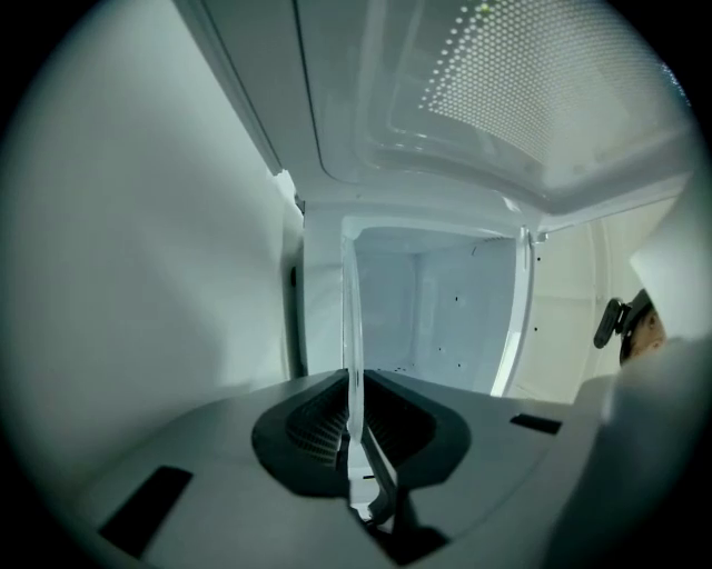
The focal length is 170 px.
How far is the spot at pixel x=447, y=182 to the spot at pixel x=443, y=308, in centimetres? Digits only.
27.8
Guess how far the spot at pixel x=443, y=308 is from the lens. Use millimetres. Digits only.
309
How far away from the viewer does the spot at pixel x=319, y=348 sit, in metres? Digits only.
0.124
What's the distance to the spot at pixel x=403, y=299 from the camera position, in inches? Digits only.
15.3
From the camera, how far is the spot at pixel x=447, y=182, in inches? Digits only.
3.2
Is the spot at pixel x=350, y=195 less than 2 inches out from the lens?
Nope.
